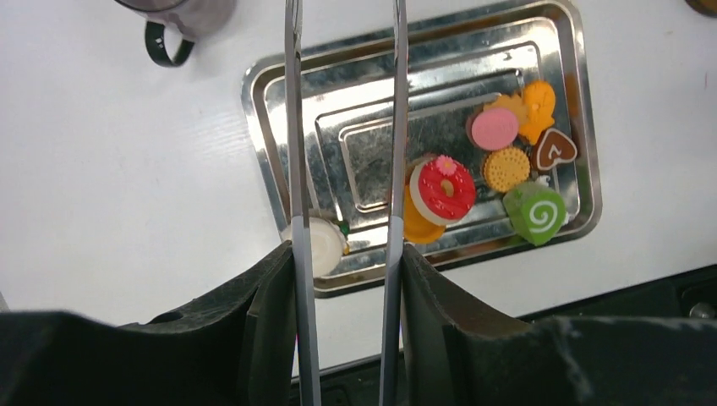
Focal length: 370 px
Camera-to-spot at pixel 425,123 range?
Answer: 38.4 cm
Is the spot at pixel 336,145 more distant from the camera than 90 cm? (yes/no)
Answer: No
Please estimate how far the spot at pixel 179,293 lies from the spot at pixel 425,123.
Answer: 32.8 cm
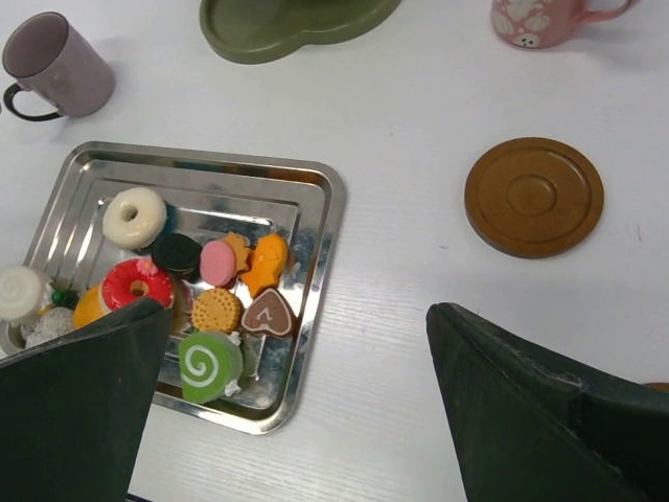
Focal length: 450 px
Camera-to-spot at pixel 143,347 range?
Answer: 12.4 cm
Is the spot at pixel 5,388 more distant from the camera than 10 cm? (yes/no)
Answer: No
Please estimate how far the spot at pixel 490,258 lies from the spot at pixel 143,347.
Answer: 33.0 cm
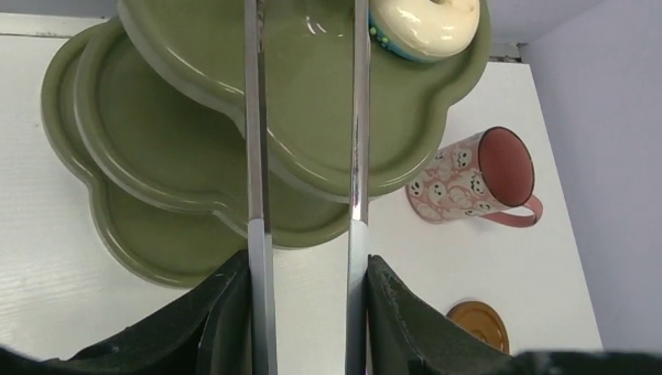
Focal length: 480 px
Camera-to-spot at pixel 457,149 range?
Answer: 50.9 cm
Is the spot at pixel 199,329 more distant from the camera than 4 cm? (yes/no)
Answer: Yes
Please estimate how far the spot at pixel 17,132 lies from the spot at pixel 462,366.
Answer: 42.1 cm
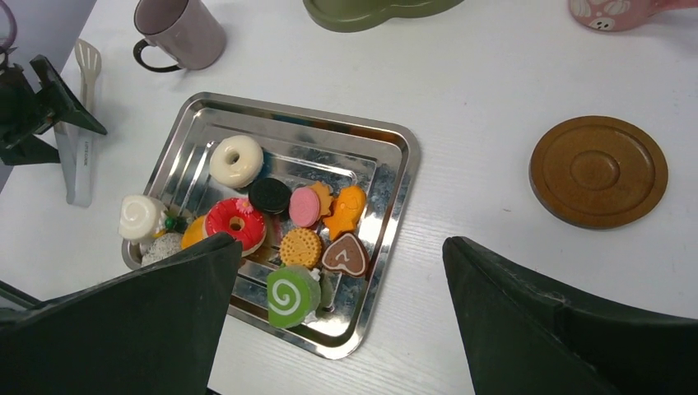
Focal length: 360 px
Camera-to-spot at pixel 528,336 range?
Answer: 8.2 cm
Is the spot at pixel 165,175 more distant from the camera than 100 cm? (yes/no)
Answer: No
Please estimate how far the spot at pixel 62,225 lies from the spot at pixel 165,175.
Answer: 19.5 cm
